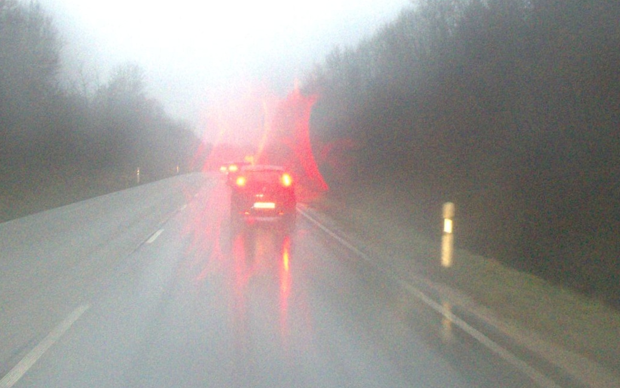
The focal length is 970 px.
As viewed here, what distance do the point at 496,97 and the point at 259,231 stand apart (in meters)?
10.8

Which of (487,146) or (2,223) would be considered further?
(487,146)

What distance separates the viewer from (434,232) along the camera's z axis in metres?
14.7

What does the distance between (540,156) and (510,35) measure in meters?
5.48

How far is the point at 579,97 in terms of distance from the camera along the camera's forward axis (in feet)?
67.6

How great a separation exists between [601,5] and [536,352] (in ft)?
54.0

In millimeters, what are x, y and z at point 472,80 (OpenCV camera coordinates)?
(5040, -3369, 30335)

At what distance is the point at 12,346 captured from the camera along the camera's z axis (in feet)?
25.7

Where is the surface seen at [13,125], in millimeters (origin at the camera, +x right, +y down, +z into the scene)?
(-13915, -3060, 44519)

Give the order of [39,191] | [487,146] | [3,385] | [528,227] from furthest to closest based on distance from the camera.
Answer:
1. [39,191]
2. [487,146]
3. [528,227]
4. [3,385]

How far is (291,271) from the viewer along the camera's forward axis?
23.6 m

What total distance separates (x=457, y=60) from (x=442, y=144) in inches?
102

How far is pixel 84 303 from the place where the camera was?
9971mm

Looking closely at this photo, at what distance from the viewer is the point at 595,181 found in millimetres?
19889

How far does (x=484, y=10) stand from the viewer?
1210 inches

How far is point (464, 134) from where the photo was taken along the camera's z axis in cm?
3074

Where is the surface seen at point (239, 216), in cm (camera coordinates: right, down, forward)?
(-172, 51, 2344)

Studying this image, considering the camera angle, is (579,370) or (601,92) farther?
(601,92)

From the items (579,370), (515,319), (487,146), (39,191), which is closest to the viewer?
(579,370)

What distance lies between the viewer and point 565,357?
811 cm

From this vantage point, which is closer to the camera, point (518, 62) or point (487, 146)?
point (487, 146)

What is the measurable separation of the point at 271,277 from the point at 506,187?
6.53 m

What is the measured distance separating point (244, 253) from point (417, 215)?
9.32 meters
